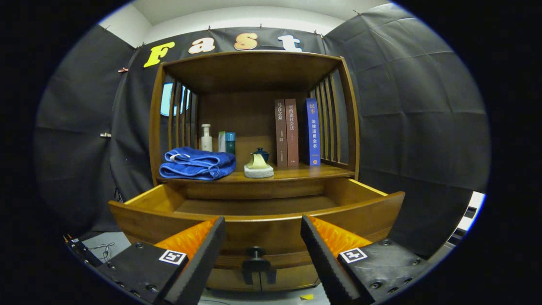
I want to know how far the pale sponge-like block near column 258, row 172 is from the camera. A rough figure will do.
37 cm
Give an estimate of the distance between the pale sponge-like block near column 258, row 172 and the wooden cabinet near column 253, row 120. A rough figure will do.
39 cm
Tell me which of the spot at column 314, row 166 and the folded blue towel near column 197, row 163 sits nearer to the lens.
The folded blue towel near column 197, row 163
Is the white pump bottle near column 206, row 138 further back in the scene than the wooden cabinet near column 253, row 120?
No
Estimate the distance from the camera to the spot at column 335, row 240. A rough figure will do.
9 cm
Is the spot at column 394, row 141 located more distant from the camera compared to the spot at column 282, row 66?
Yes
